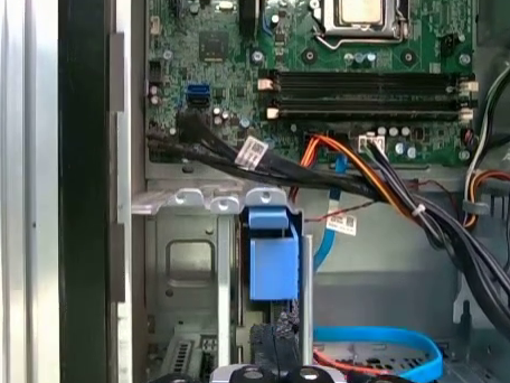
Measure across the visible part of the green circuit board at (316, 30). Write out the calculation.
True span ≈ 24.2 cm
Opposite edges: (149, 30), (472, 30)
Apparent span = 472 − 149 = 323 px
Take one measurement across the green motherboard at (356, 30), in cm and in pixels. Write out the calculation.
True span ≈ 24.2 cm
Opposite edges: (149, 30), (472, 30)
Apparent span = 472 − 149 = 323 px
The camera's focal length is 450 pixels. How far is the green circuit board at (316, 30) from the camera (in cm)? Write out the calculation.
Depth = focal length × true span / apparent span = 450 × 24.2 / 323 = 33.7 cm
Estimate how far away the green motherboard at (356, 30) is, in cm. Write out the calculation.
Depth = focal length × true span / apparent span = 450 × 24.2 / 323 = 33.7 cm
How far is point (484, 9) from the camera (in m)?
0.331
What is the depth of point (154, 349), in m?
0.328
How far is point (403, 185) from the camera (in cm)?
28.1
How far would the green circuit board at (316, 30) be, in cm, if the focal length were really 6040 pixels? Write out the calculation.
Depth = focal length × true span / apparent span = 6040 × 24.2 / 323 = 452.5 cm
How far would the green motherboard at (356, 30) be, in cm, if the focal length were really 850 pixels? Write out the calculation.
Depth = focal length × true span / apparent span = 850 × 24.2 / 323 = 63.7 cm
